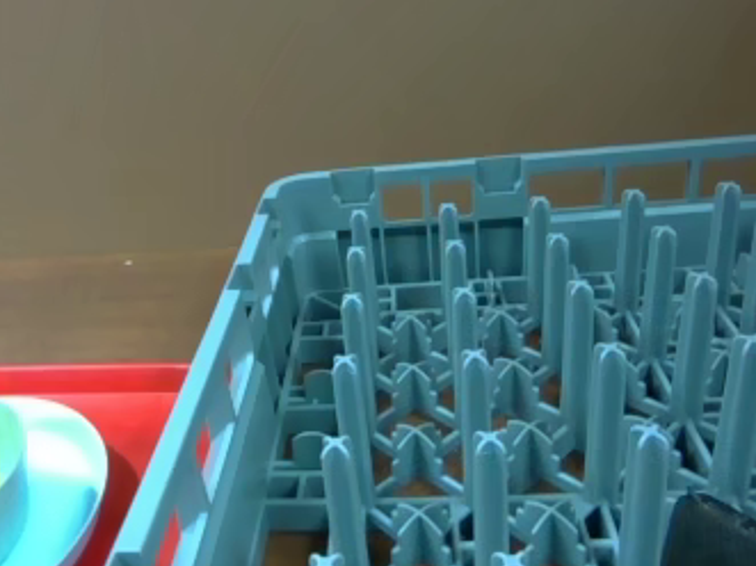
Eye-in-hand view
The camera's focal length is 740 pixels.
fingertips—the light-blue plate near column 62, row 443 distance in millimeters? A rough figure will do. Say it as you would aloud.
three hundred twenty-seven millimetres
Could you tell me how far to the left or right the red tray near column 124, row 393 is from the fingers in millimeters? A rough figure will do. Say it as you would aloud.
left one hundred seventeen millimetres
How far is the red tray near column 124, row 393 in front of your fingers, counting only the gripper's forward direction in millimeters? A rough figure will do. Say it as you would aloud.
three hundred five millimetres
